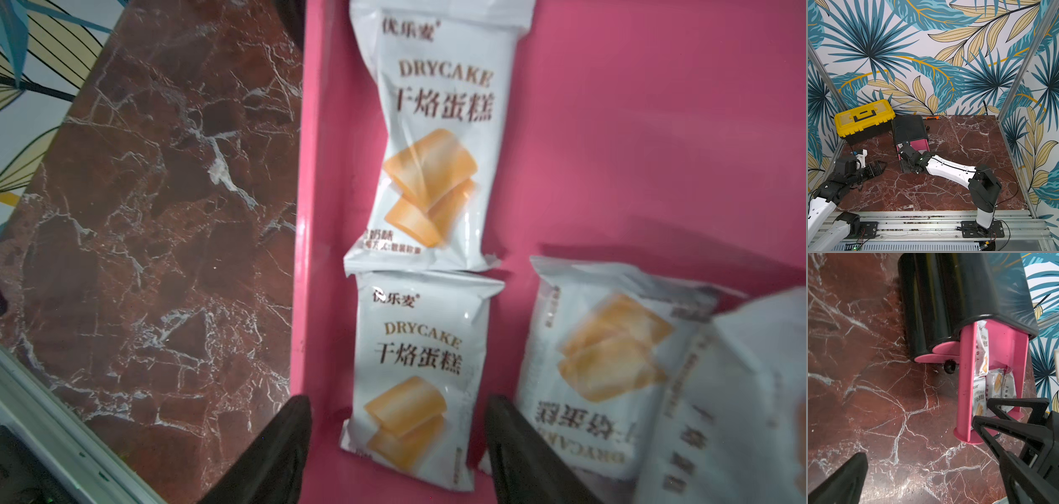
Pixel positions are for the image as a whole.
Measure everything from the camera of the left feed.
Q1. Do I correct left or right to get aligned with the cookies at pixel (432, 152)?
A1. right

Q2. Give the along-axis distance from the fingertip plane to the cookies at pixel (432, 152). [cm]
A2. 2.7

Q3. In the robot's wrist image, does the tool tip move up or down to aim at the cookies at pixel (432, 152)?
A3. up

